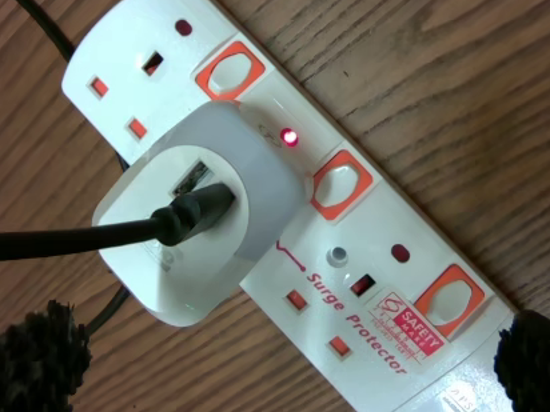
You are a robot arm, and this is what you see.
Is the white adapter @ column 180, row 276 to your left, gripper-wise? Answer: yes
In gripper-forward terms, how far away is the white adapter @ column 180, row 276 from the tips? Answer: ~29 mm
